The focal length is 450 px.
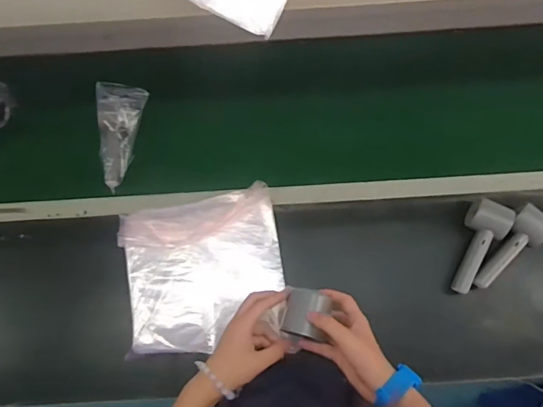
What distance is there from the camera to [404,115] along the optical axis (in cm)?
97.7

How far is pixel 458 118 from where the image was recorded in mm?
945

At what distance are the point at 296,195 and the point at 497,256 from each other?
0.335 meters

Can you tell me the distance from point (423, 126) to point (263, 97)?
1.129 ft

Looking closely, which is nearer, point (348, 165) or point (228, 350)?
point (228, 350)

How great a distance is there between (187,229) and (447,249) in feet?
1.429

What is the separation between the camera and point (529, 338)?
735 mm

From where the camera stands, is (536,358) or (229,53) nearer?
(536,358)

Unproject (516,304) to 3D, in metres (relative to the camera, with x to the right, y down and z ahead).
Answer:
(0.389, 0.160, 0.734)

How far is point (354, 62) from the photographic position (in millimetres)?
959

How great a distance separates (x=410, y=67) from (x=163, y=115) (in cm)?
51.5

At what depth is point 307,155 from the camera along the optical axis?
3.332ft

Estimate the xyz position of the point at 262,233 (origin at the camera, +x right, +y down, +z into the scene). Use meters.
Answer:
(-0.016, 0.051, 0.759)

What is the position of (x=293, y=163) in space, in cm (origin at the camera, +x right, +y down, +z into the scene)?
(4.9, -9.0, 101.6)

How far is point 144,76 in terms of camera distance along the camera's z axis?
849 millimetres

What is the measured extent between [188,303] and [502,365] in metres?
0.504

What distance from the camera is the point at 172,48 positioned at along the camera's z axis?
2.798 feet

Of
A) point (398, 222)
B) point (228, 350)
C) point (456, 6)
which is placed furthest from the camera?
point (456, 6)

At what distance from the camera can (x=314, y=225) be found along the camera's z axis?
30.88 inches

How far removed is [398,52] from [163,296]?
0.669m

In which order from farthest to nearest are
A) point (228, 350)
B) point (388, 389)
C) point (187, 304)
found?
point (187, 304) → point (228, 350) → point (388, 389)

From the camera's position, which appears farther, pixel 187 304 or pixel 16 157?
pixel 16 157

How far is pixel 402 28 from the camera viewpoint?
915 millimetres
